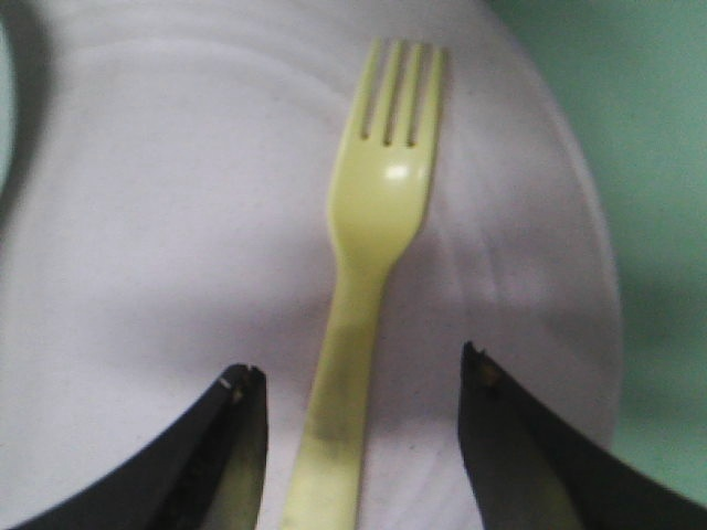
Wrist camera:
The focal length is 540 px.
> Toward which side of the frame must the plate at (168, 258) be moved to get to the fork at (379, 192)? Say left or right.
right
> what vertical direction in the picture gets the gripper away from the plate at (168, 258), down or up?
down
